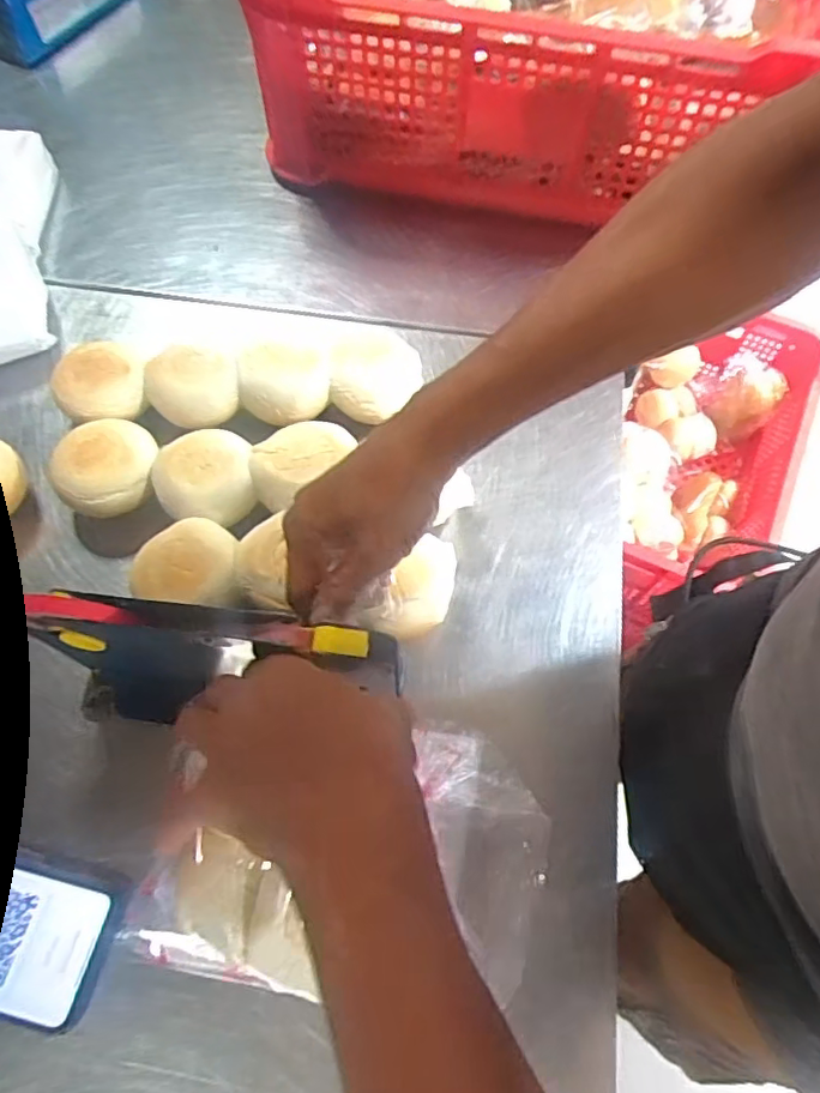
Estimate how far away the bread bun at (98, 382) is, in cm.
55.0
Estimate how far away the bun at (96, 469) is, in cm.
51.5
